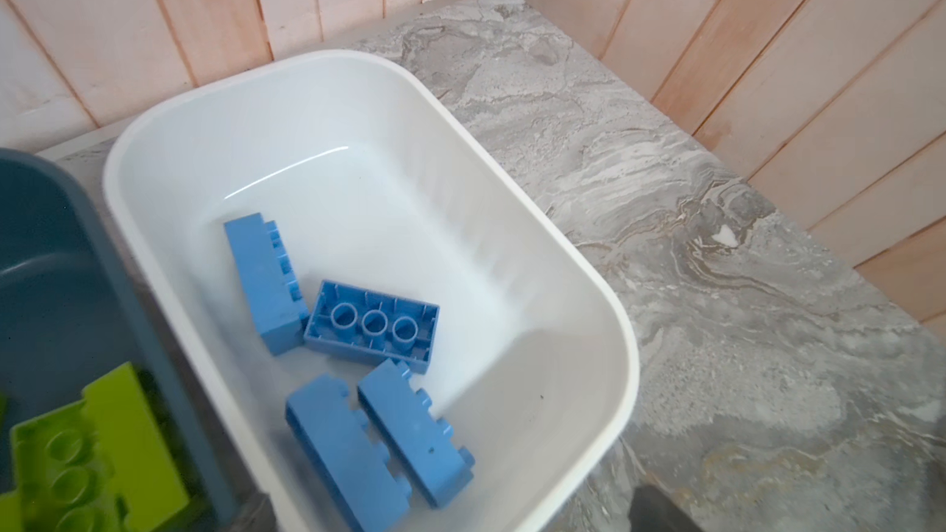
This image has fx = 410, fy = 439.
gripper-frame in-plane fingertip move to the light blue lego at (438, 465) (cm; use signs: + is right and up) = -0.7, -5.6
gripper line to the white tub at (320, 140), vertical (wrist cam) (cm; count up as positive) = 4.2
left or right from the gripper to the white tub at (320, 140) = left
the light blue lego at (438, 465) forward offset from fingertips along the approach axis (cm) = 5.8
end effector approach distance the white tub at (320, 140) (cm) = 20.9
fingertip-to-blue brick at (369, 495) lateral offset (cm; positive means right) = -3.3
